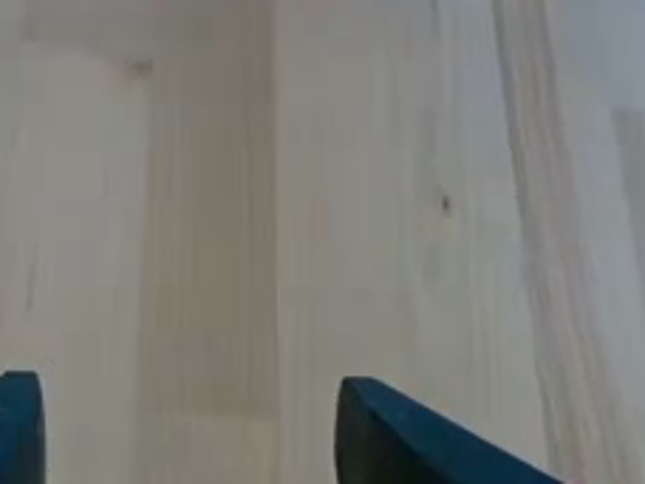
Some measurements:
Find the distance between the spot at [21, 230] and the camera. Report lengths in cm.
29.4
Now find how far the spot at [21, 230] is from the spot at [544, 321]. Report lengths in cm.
19.1
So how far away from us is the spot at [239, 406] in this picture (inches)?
11.8
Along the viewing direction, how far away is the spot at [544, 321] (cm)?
35.6
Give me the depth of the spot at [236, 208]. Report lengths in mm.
327
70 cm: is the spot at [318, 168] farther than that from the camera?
No
